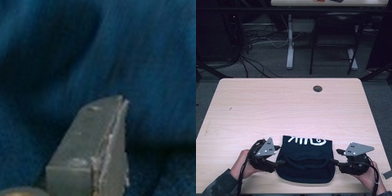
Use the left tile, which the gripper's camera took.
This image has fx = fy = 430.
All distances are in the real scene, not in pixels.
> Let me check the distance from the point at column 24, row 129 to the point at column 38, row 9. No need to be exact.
It comes to 5 centimetres.
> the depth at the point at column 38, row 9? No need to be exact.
It's 18 centimetres away.
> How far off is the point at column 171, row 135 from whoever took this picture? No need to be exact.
Roughly 17 centimetres.
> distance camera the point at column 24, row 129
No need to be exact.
The depth is 19 centimetres.
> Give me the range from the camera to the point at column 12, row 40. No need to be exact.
About 19 centimetres from the camera.
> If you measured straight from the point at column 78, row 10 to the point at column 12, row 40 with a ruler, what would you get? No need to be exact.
That's roughly 3 centimetres.
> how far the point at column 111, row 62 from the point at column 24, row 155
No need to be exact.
Roughly 5 centimetres in a straight line.
